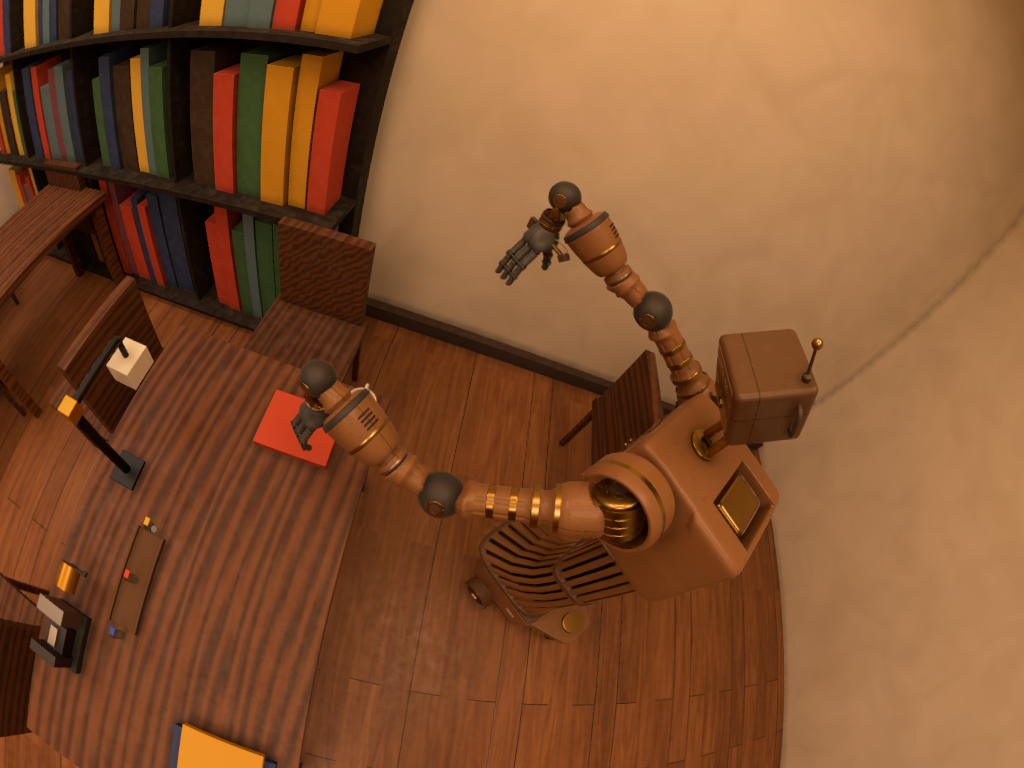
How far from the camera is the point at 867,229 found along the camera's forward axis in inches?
58.63

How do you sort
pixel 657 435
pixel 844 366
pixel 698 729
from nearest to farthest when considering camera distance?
1. pixel 657 435
2. pixel 698 729
3. pixel 844 366

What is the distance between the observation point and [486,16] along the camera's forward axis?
1120mm

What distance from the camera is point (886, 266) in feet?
5.282

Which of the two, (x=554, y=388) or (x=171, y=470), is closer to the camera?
(x=171, y=470)

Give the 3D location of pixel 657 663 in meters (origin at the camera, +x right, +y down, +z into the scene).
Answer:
(0.798, 1.532, 1.788)

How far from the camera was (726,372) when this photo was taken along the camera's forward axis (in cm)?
64.0

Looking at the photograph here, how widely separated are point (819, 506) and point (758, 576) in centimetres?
68.1

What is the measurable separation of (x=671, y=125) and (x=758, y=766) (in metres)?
3.703

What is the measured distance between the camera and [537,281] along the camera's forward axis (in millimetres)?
2157

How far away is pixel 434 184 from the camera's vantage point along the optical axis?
1756mm

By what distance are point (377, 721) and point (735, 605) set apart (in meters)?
2.238

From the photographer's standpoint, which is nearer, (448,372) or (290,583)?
(290,583)

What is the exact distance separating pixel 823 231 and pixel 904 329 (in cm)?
122.8

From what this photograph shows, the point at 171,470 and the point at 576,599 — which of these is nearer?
the point at 171,470

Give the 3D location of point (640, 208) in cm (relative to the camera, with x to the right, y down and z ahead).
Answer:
(60.0, -81.9, 173.1)

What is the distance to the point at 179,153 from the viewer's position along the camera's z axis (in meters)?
1.197

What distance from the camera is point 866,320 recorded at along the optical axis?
6.349ft

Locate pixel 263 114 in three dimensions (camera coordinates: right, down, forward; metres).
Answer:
(-0.926, -1.004, 1.098)

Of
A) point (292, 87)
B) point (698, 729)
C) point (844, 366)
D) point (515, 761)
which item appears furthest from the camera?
point (844, 366)

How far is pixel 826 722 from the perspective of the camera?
4.651 feet

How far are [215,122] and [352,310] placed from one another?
1053 millimetres

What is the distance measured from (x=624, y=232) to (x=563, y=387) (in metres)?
1.125
